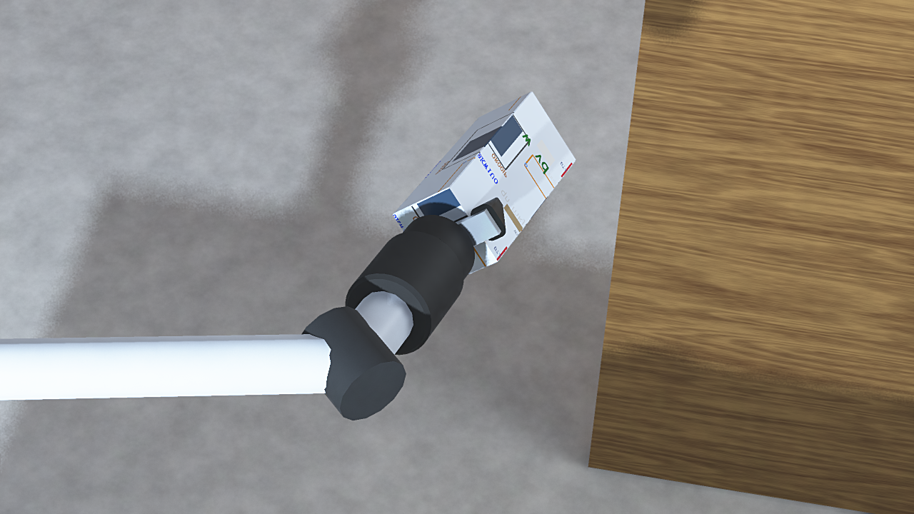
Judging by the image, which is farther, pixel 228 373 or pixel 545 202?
pixel 545 202

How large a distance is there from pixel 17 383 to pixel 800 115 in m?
1.28

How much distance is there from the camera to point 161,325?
128.34 inches

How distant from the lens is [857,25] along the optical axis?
239.6 centimetres

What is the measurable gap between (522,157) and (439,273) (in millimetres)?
206

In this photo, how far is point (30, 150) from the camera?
349.8 centimetres

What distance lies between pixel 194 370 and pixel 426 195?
0.30m

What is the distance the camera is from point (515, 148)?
1.78 meters

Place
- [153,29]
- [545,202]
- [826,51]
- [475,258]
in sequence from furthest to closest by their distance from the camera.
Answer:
[153,29] > [545,202] > [826,51] > [475,258]

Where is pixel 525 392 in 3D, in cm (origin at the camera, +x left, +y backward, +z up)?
(-10.2, -319.2, -20.3)

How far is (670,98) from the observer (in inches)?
99.66

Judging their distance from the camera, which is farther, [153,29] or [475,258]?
[153,29]

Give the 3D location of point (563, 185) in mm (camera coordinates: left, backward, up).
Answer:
(-174, -3478, 117)

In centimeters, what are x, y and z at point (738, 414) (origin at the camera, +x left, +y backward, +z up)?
(-38.9, -294.6, -21.8)

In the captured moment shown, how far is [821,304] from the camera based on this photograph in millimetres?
2750

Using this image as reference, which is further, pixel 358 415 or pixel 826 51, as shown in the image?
pixel 826 51

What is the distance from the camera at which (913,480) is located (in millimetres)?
2985

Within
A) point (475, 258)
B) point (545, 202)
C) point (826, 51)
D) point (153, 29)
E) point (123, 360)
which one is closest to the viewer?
point (123, 360)

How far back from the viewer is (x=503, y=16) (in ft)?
12.29

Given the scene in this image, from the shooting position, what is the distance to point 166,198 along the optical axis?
11.270 feet

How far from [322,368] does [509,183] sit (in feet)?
1.01

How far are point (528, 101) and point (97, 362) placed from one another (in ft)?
1.66

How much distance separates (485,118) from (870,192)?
2.894 ft
